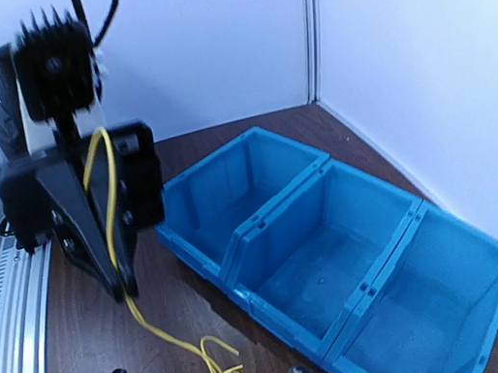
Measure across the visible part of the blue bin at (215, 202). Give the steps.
True span ≈ 24.8 cm
Edges: (179, 256), (277, 134)
Span in pixels = √((277 − 179)² + (256 − 134)²) = 156 px
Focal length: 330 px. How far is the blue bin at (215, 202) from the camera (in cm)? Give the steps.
Depth = focal length × true span / span in pixels = 330 × 24.8 / 156 = 52.5 cm
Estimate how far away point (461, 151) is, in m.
0.442
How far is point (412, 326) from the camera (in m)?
0.357
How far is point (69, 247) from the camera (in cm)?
17.7
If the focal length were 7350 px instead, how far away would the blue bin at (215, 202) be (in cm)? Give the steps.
Depth = focal length × true span / span in pixels = 7350 × 24.8 / 156 = 1168.5 cm
